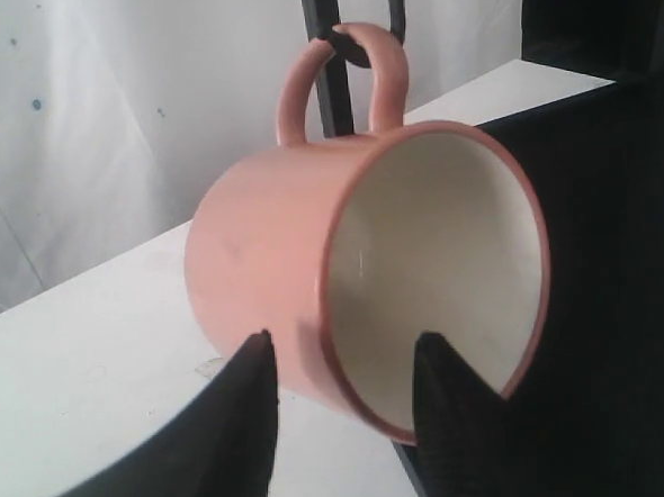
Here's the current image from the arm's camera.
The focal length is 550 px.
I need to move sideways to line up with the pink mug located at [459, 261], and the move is 3.9 centimeters to the right.
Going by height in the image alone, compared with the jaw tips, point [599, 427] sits lower.
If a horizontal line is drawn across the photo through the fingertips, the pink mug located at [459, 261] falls above it.
